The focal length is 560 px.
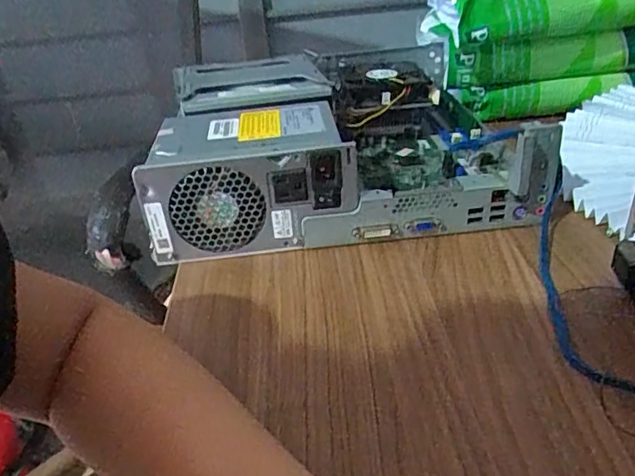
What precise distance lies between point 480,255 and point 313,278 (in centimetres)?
13.4

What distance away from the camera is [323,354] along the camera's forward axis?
0.36 m

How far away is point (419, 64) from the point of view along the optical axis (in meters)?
0.73

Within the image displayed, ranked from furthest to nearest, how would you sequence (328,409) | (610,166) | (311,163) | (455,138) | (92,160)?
(92,160) → (455,138) → (610,166) → (311,163) → (328,409)

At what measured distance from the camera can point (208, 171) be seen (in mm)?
415

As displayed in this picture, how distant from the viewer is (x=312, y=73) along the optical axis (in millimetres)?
593

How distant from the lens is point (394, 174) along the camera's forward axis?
1.829ft

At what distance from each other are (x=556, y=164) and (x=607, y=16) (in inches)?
10.45

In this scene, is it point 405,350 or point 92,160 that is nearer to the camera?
point 405,350

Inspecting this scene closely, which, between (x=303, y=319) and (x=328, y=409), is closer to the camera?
(x=328, y=409)

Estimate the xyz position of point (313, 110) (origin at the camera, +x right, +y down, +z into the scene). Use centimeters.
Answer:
(-0.4, -11.2, 49.1)

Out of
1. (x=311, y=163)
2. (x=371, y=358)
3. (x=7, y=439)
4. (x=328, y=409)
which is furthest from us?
(x=7, y=439)

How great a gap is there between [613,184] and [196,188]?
1.186 feet

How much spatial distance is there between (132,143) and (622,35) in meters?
1.05

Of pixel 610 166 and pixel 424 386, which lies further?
pixel 610 166

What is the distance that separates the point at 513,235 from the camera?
0.46 meters

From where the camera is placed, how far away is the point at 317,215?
1.460 ft

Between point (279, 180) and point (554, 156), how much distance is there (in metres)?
0.21

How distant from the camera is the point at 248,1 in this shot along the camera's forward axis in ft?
4.78

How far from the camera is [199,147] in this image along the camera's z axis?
1.466ft

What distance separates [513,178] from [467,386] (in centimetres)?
18.9

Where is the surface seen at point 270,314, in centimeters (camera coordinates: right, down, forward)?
(-3.3, 5.4, 39.1)

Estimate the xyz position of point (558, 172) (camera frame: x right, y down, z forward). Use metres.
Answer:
(0.189, -0.051, 0.438)
